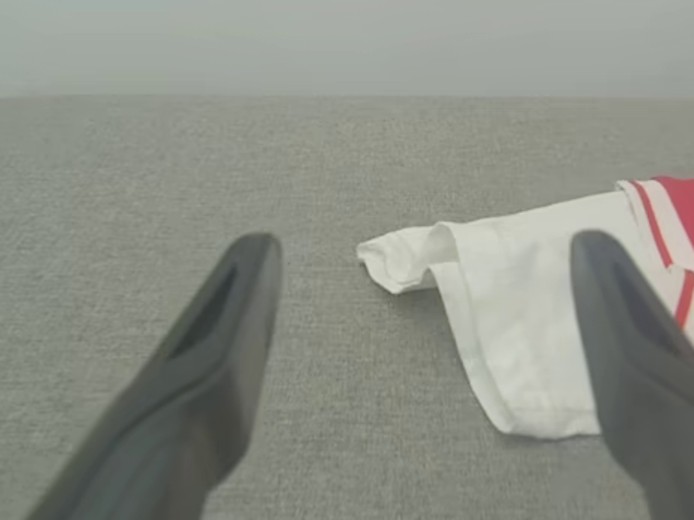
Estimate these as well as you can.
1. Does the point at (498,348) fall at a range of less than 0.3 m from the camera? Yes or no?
yes
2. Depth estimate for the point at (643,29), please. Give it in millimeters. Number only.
595
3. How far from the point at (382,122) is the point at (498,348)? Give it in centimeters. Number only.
21.6
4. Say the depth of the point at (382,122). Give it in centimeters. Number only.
42.2
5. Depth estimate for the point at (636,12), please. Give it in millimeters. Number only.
587
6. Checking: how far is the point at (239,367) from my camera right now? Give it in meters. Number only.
0.090
